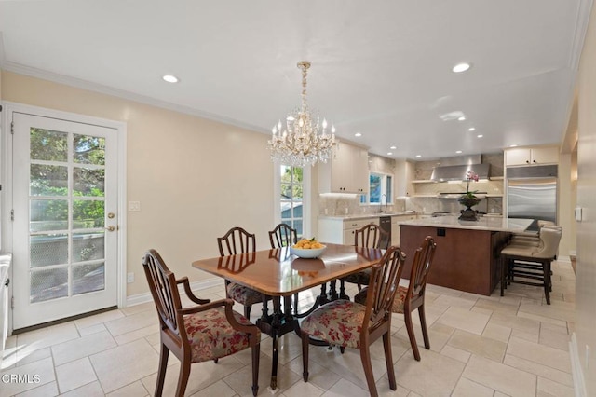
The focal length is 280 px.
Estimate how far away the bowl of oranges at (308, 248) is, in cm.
243.4
